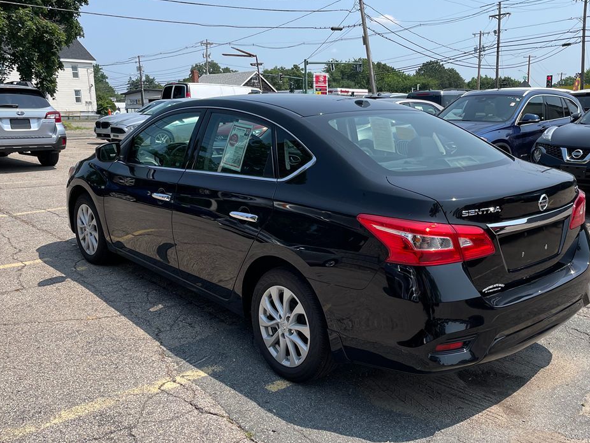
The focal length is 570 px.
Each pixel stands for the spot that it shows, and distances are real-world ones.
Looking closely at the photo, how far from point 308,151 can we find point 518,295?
55.2 inches

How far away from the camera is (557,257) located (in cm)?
322

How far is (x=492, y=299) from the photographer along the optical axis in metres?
2.80

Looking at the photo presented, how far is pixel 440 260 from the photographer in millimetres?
2698

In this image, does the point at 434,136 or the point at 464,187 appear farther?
the point at 434,136

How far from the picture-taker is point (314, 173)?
325 cm

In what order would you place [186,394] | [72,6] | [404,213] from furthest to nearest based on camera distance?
[72,6] > [186,394] > [404,213]

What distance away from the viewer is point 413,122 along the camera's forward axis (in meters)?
3.93

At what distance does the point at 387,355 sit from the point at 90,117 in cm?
5682

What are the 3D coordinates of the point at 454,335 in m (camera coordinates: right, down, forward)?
(0.76, 0.55, 2.71)

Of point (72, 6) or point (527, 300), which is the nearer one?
point (527, 300)

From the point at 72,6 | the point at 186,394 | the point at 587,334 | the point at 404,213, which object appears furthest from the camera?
the point at 72,6

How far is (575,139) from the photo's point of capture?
7708mm

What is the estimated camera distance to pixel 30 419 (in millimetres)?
3112

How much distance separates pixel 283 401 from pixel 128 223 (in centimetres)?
239

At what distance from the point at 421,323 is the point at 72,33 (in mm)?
31996

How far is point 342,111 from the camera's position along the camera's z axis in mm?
3771

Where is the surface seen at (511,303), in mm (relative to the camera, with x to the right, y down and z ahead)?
(1090, 414, 2849)

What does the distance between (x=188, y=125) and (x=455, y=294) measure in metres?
2.52

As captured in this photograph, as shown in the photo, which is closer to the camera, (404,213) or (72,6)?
(404,213)

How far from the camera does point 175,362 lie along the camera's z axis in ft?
12.3

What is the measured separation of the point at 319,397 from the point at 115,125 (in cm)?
1651

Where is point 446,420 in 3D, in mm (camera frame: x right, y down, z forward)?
(812, 1062, 3020)
